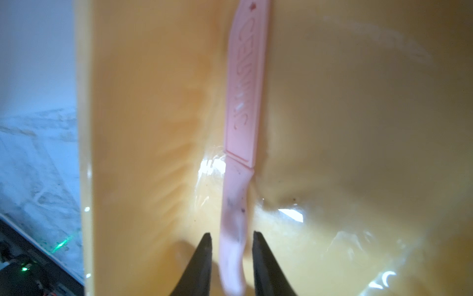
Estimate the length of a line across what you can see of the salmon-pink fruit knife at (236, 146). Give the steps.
Actual size ≈ 2.0 cm
Endpoints: (224, 146), (256, 148)
Size in the image = √((256 - 224)² + (148 - 146)²) = 32 px
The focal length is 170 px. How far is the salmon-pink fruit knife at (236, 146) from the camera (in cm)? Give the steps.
Distance from the camera = focal length · actual size / size in the image = 170 · 2.0 / 32 = 10.6 cm
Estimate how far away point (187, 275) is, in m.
0.065
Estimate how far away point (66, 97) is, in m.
0.141
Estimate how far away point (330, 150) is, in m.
0.087
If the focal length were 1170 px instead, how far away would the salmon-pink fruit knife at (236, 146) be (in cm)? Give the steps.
Distance from the camera = focal length · actual size / size in the image = 1170 · 2.0 / 32 = 73.1 cm
